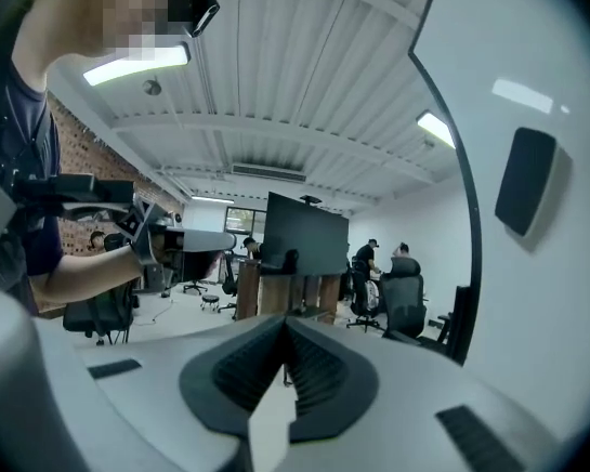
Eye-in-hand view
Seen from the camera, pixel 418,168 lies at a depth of 257.3 centimetres.
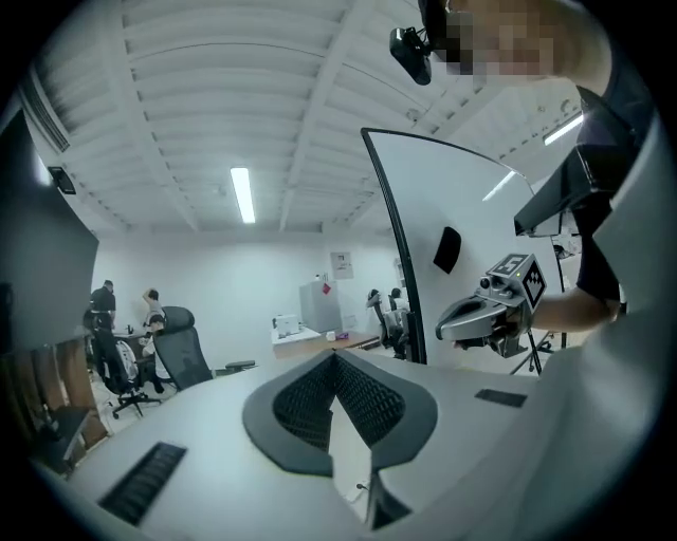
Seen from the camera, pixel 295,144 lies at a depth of 157.1 centimetres.
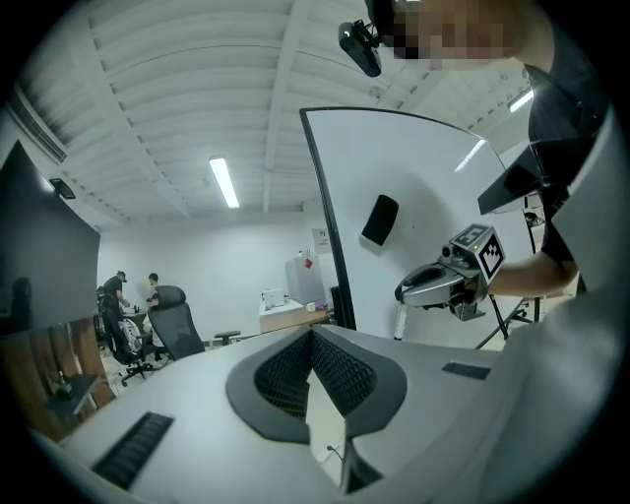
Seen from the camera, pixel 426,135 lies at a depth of 40.1 centimetres.
